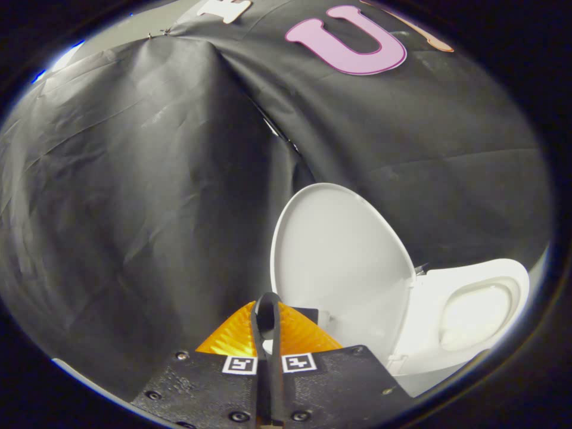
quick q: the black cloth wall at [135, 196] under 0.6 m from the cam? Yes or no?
yes
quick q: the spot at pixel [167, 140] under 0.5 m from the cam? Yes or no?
yes
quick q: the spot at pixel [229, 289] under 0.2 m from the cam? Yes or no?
no
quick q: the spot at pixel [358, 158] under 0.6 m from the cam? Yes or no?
yes
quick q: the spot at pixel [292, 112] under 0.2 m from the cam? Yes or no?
no
